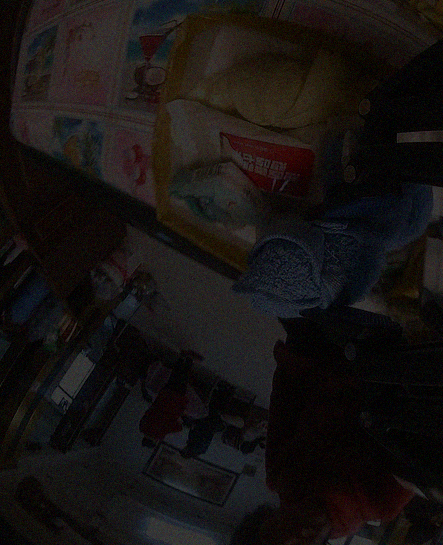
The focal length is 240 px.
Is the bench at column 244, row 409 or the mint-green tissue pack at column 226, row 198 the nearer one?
The mint-green tissue pack.
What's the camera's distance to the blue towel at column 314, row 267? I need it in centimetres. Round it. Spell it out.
Nine centimetres.
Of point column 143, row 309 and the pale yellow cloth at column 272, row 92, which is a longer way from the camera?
Point column 143, row 309.
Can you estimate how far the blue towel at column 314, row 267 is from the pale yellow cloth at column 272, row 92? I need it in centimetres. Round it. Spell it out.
Nine centimetres.
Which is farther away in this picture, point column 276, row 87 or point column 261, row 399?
Point column 261, row 399.
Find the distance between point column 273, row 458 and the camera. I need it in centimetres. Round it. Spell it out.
Forty-six centimetres.
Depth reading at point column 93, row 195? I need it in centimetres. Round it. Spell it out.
Thirty centimetres.
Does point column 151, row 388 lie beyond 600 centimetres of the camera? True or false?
False.
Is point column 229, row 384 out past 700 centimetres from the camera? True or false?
False.
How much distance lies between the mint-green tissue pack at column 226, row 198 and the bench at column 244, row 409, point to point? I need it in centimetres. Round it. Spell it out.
Four hundred thirteen centimetres.
